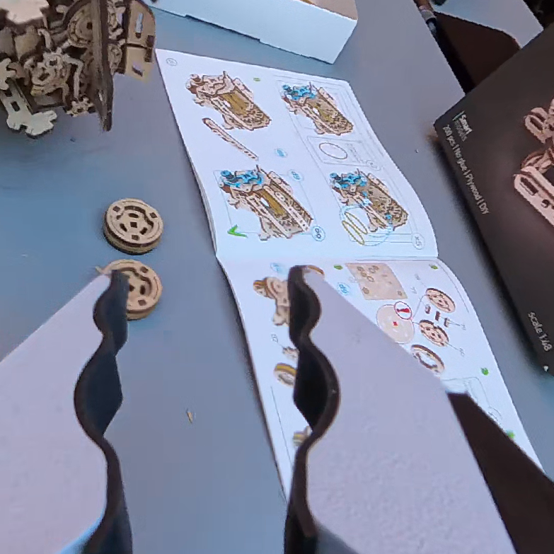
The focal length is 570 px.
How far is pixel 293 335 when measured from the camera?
0.439ft

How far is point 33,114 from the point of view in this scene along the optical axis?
219 mm

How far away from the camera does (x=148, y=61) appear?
0.807ft

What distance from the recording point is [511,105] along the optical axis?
0.373 metres

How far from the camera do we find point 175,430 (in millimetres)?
214

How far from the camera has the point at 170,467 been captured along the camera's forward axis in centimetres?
20.4

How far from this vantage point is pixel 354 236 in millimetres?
319
